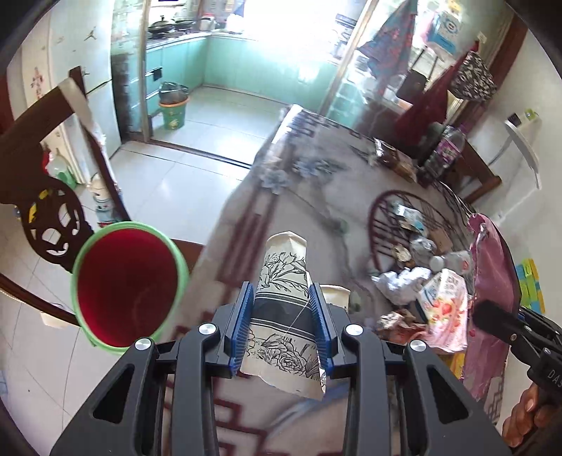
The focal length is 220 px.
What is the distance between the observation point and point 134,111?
1171 millimetres

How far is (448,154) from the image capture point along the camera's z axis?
45.1 centimetres

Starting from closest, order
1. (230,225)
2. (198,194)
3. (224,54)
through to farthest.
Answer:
(230,225)
(198,194)
(224,54)

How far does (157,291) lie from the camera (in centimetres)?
44.8

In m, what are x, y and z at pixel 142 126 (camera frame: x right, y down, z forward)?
(-1.096, -0.864, 1.277)

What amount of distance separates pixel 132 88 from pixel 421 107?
183.4cm

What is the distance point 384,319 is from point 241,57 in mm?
2733

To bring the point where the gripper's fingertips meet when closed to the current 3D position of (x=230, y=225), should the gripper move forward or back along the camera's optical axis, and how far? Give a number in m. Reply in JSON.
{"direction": "forward", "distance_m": 0.183}

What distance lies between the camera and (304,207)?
370mm

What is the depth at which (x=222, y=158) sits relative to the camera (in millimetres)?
1467

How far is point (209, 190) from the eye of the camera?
1.281 metres

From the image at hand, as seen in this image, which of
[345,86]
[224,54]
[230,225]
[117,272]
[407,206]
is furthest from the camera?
[224,54]

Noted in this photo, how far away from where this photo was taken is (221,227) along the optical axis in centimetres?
31.5

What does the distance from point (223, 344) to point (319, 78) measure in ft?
8.578

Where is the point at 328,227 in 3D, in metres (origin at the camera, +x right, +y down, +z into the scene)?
(0.080, -0.014, 0.360)

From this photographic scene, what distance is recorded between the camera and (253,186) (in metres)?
0.365

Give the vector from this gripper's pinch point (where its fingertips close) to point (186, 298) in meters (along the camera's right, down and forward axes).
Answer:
(-0.120, 0.044, 0.118)

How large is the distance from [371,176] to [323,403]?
489 millimetres

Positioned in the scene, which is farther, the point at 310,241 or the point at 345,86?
the point at 345,86

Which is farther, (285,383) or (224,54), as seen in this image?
(224,54)

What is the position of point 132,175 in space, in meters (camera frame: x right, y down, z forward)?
(-1.024, -0.420, 1.183)

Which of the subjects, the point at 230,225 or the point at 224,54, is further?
the point at 224,54

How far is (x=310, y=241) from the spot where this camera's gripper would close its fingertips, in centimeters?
21.1

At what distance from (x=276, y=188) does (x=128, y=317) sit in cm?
45.5

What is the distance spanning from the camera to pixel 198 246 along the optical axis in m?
0.611

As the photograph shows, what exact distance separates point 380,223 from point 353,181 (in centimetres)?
11.6

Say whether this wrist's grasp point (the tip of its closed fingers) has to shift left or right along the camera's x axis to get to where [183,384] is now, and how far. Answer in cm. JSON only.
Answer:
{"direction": "left", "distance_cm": 2.9}
